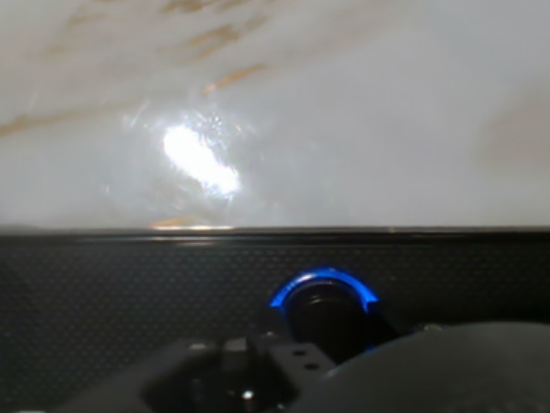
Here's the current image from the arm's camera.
By my estimate, pixel [65, 136] is 28.2 cm from the camera.
Subtracting the depth of pixel [52, 353] from that of pixel [308, 79] gives 7.7 cm.
Between pixel [423, 276] and pixel [129, 24], the more distant from the lens is pixel [129, 24].
The distance of pixel [129, 24] from pixel [423, 276] is about 16.6 cm.
The estimated depth of pixel [218, 172] from the camera is 28.2 cm.
Pixel [170, 61] lies at roughly 28.4 cm from the camera.
